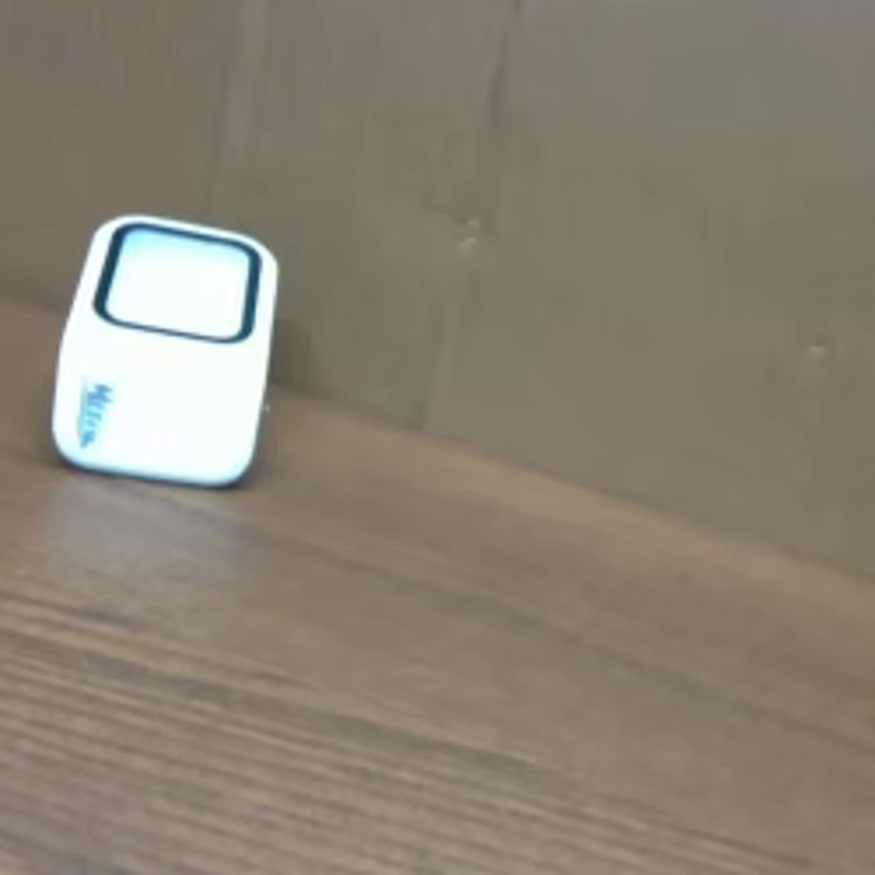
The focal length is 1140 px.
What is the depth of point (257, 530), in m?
0.510
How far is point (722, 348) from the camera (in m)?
0.602
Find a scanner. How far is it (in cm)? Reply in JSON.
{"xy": [166, 351], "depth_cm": 50.7}
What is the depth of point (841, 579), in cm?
62.2
